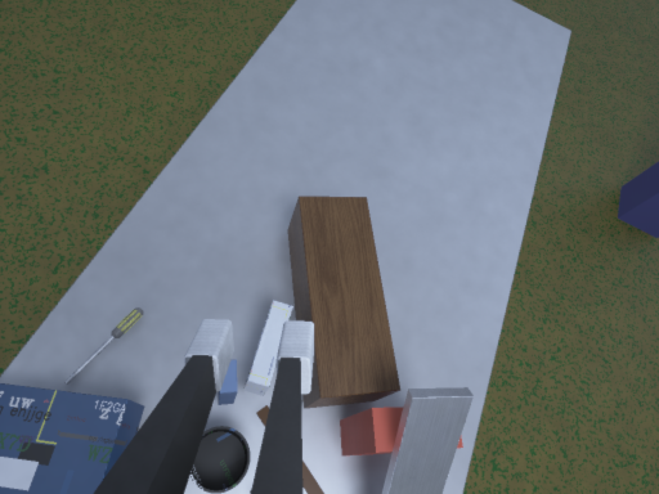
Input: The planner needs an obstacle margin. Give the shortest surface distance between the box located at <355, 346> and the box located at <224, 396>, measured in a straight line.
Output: 8 cm
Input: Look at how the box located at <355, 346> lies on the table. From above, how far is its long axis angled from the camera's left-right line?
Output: 83°
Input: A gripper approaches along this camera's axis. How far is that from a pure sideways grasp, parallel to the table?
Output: 61°
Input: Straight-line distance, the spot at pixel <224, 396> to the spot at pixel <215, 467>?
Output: 9 cm
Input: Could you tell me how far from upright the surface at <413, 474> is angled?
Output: 41°
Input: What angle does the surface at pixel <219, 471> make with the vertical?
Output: 90°
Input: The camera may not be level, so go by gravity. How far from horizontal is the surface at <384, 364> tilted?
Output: 0°
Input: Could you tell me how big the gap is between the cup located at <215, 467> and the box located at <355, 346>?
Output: 8 cm
